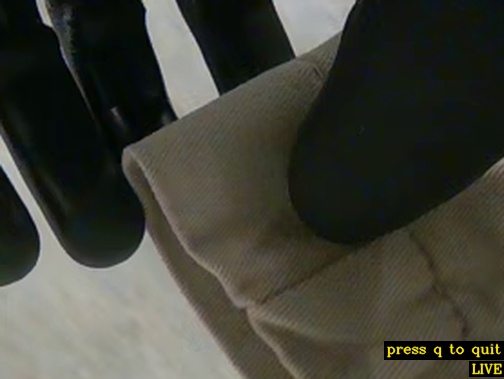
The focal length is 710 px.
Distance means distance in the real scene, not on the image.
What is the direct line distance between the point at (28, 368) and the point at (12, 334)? 37 mm
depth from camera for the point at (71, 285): 682 mm
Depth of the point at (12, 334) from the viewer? 659 mm
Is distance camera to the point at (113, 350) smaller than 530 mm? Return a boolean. false
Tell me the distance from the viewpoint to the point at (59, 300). 676 mm
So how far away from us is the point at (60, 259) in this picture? 686 mm
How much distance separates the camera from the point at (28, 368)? 654 mm
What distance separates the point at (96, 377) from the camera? 663 mm
